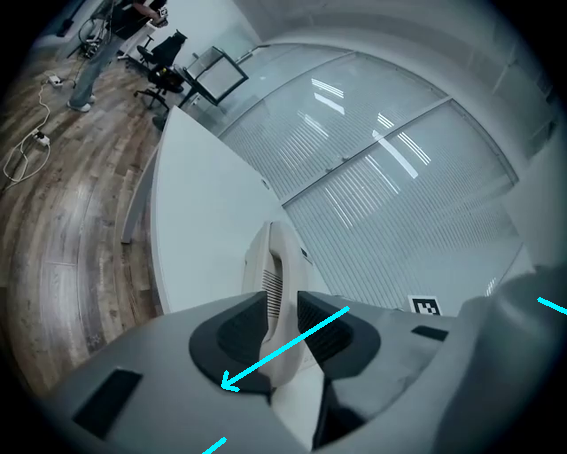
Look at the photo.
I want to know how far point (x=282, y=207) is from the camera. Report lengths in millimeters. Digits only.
708

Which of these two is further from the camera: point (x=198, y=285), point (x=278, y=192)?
point (x=278, y=192)

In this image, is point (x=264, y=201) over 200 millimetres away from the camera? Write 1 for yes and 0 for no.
1

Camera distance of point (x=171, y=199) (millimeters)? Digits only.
151

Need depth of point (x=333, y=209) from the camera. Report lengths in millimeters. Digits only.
655

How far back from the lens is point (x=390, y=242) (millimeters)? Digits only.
526

